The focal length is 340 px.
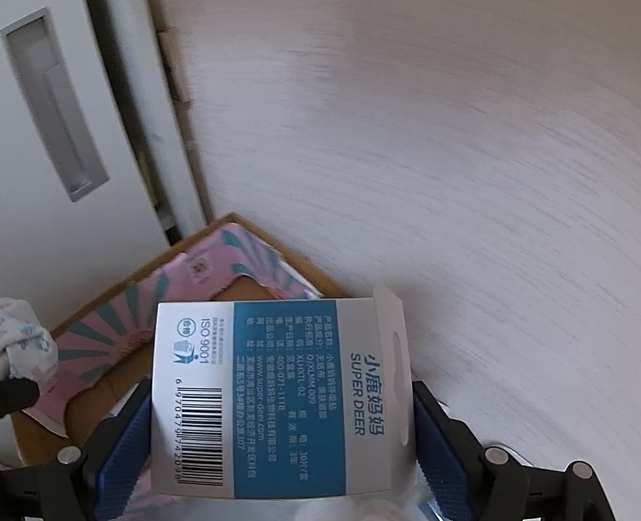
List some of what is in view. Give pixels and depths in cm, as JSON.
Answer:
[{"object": "recessed grey handle", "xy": [52, 107], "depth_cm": 22.9}, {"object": "pale wood-grain wall", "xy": [473, 151], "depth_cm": 15.8}, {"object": "carded package", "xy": [264, 399], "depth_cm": 7.7}]

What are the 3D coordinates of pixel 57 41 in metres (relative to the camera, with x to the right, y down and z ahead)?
(-0.231, -0.217, 0.193)

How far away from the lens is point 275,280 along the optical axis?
0.355m

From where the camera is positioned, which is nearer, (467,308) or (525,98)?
(525,98)

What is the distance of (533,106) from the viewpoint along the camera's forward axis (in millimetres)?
120

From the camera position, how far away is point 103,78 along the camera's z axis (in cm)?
25.1

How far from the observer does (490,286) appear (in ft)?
0.633

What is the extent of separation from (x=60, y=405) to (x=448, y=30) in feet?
1.522

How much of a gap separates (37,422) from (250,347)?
0.314 m

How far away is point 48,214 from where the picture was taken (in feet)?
0.927

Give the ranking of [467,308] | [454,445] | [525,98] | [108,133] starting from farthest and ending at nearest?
[108,133] → [467,308] → [525,98] → [454,445]

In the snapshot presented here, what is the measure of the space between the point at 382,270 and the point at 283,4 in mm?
208

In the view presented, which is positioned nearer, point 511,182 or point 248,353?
point 248,353

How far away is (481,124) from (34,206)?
0.401 meters

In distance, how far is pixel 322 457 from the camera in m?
0.072

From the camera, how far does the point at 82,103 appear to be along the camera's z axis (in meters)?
0.249

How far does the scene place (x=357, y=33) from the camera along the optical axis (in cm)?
16.0

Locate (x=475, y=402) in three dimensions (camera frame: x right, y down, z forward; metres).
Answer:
(0.139, 0.118, 0.255)
